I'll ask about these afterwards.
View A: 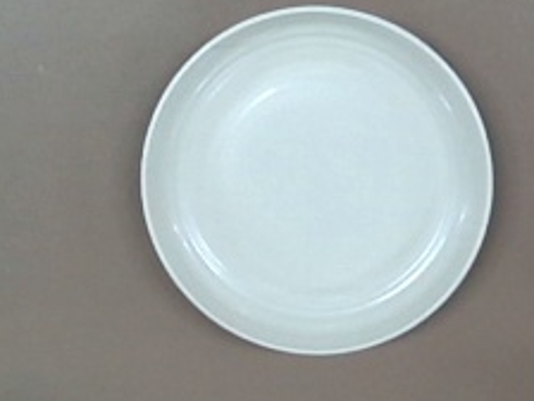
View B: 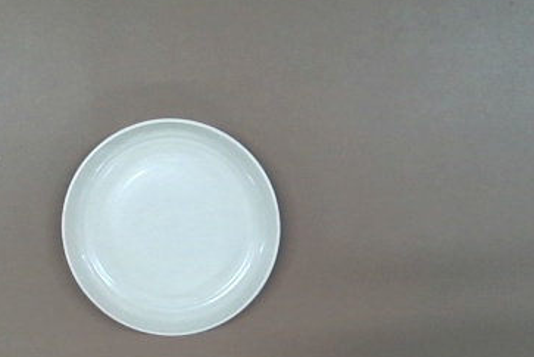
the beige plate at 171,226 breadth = 20.0 cm
